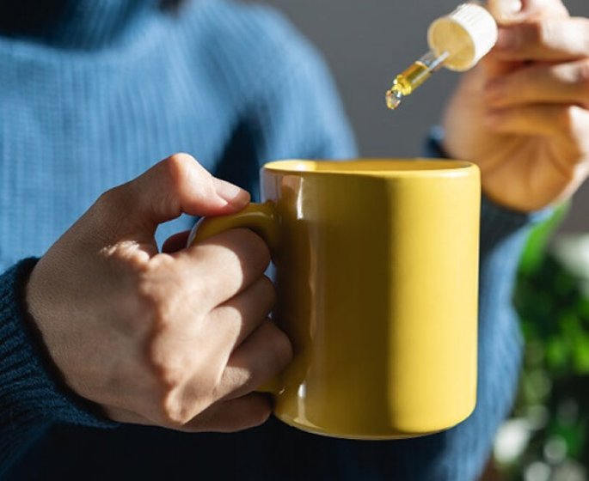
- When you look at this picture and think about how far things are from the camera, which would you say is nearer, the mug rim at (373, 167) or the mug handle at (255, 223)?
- the mug handle
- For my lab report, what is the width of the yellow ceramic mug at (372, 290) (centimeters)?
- 7.3 centimeters
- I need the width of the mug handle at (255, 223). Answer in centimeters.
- 3.2 centimeters
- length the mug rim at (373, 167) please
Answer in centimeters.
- 8.6 centimeters
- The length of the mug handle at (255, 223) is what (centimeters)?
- 6.6 centimeters
